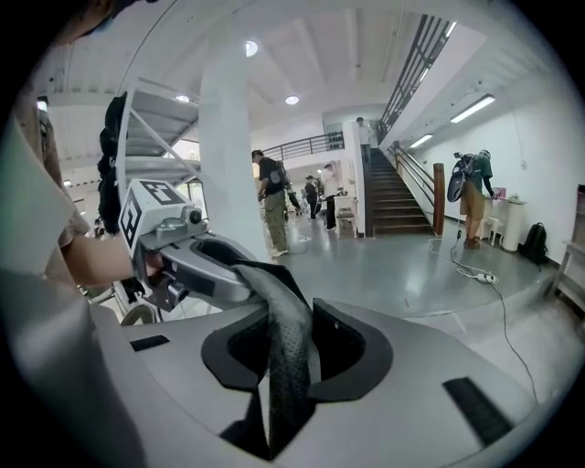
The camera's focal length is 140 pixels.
(1) Which one is closer up, the staircase at [399, 196] or point [253, 221]?
Solution: Point [253, 221].
(2) Between point [200, 281] and point [183, 175], what's closest to the camera?
Solution: Point [200, 281].
(3) If I drew a straight line from point [248, 243] to the staircase at [399, 196], how long would it be?
Solution: 3.451 m.
(4) Which of point [322, 230] and point [360, 151] is the camera farther from?
Solution: Point [322, 230].
